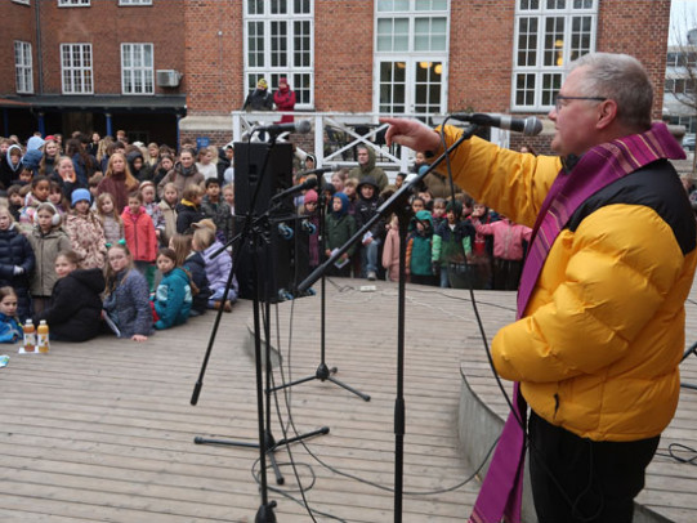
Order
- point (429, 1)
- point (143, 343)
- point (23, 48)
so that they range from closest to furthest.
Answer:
point (143, 343), point (429, 1), point (23, 48)

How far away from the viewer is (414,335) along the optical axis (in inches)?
264

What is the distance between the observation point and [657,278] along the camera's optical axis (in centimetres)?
202

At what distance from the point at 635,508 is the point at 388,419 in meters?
2.04

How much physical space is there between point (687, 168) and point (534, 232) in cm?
2623

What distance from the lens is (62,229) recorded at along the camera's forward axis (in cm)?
777

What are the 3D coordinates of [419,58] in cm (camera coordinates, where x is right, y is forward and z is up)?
(174, 1774, 497)

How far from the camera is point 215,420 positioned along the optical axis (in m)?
4.93

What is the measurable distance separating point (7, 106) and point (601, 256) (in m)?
28.3

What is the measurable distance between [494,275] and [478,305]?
4.56 feet

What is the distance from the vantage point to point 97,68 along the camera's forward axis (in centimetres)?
2933

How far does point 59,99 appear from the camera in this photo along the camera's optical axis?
2912 centimetres

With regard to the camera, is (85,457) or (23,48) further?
(23,48)

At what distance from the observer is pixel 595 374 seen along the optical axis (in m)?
2.17

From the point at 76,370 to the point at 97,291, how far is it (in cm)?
107

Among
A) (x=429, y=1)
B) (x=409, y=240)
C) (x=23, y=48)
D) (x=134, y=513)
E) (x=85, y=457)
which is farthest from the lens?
(x=23, y=48)

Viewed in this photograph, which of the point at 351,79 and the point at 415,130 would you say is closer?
the point at 415,130

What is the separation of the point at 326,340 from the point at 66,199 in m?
4.30

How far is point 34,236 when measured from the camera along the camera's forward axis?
7606 mm

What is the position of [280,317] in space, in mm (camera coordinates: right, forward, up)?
(-671, 7124, -551)

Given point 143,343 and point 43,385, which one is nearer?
point 43,385

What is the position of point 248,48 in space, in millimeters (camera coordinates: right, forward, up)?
(-2536, 18290, 5381)

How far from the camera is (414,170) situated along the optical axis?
12.1m
